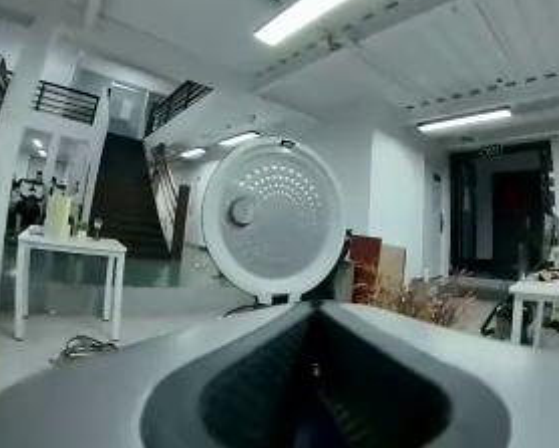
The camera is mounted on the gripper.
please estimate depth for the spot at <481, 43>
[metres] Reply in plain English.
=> It's 2.14 m away.
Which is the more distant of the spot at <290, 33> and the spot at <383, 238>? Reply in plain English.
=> The spot at <383, 238> is deeper.
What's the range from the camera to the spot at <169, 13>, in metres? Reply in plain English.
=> It's roughly 2.31 m from the lens.
